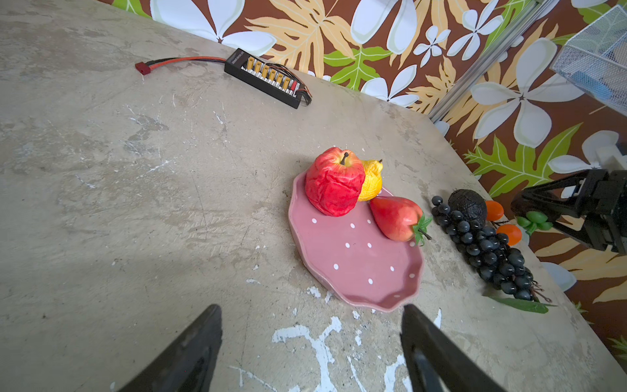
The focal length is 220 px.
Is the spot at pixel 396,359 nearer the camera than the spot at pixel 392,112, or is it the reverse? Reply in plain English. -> Should be the spot at pixel 396,359.
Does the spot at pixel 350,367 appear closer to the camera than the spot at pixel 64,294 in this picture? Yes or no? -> no
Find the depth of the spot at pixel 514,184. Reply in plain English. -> Its depth is about 61.5 centimeters.
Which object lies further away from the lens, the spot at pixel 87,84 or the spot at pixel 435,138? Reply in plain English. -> Looks like the spot at pixel 435,138.
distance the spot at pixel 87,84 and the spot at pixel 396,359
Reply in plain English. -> About 44.1 centimeters, straight-line.
